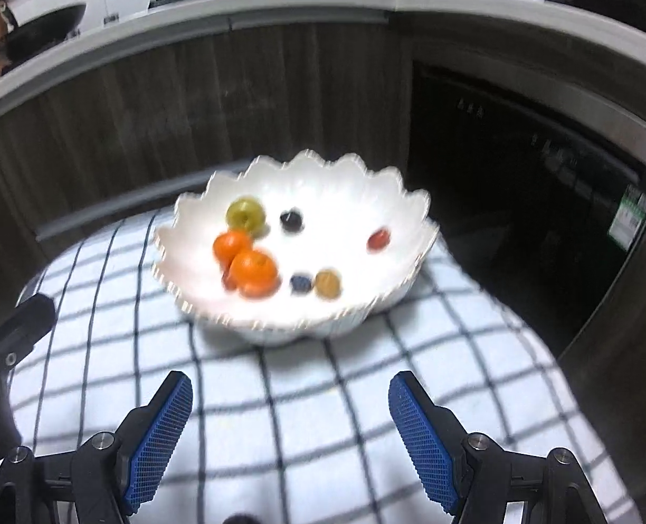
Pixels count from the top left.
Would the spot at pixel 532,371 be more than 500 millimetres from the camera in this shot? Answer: no
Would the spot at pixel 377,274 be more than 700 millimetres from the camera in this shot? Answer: no
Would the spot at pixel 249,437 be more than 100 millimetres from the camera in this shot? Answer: yes
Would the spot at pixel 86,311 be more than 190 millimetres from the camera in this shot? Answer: yes
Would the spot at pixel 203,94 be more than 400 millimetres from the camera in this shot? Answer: yes
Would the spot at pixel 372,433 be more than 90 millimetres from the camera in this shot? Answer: yes
